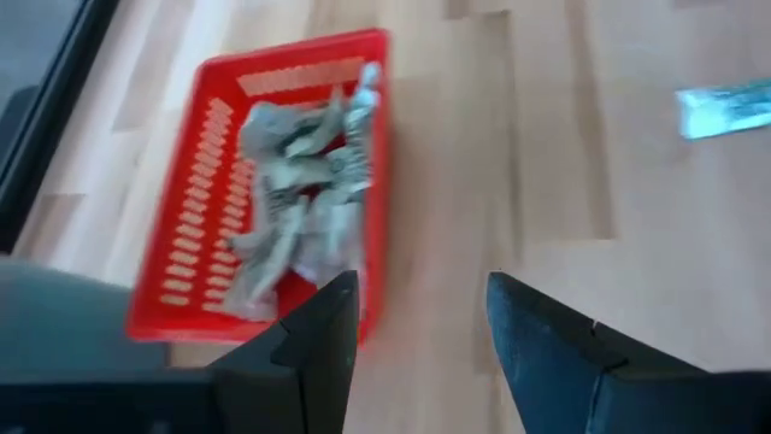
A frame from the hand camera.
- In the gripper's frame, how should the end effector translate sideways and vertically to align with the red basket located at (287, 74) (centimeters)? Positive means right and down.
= -6.8, -5.8
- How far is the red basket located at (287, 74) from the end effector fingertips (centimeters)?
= 16.3
